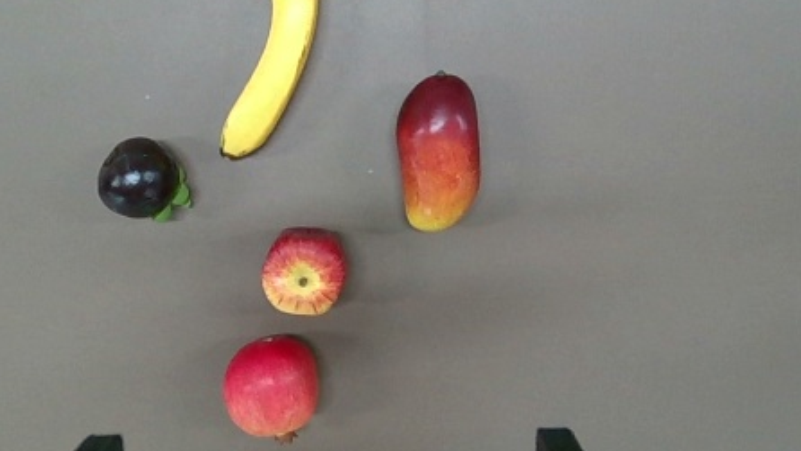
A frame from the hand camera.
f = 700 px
Going from the bottom of the image toward the top, which do you get to later: the apple @ (304, 270) or the small dark purple fruit @ (140, 176)?
The small dark purple fruit
If the camera image were flipped horizontally, on which side of the apple @ (304, 270) would the small dark purple fruit @ (140, 176) appear, left or right?
Right
If the apple @ (304, 270) and the small dark purple fruit @ (140, 176) traded places in a tray, with the small dark purple fruit @ (140, 176) moving to where the apple @ (304, 270) is, which way in the image would the small dark purple fruit @ (140, 176) move, left or right?
Right
